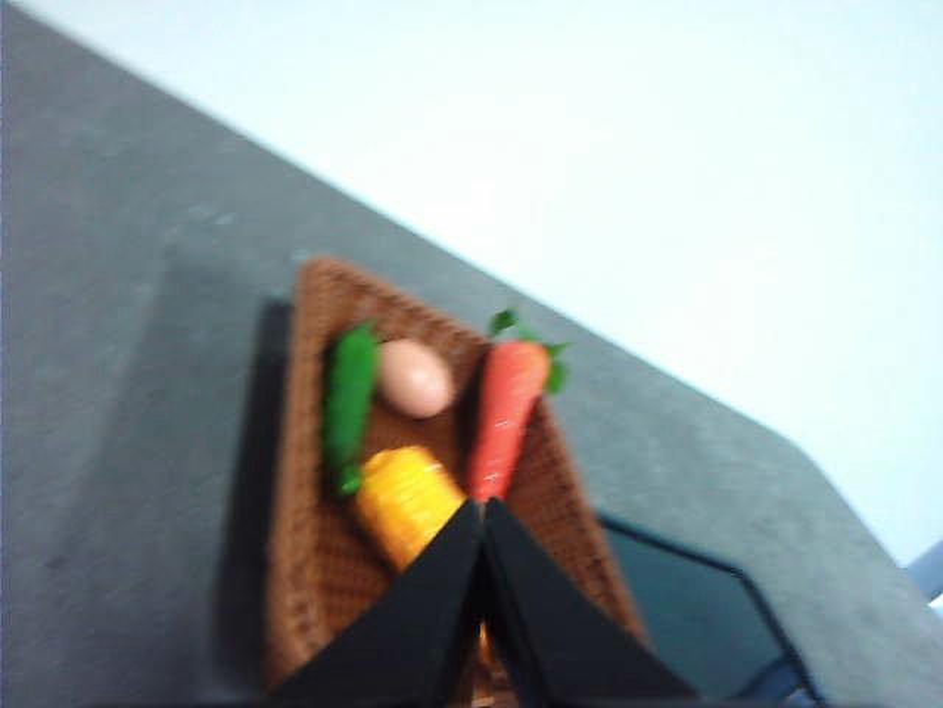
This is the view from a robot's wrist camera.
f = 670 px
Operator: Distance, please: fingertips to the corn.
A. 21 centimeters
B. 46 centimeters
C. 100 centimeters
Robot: A.
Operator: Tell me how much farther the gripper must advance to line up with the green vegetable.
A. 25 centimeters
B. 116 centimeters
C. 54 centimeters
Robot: A.
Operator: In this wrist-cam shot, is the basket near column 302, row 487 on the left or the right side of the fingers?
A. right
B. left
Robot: B.
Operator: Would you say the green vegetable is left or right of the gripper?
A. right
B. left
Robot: B.
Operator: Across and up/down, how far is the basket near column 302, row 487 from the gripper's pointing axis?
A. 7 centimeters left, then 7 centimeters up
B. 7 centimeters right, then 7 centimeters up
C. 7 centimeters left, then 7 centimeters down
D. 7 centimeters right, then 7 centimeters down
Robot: C.
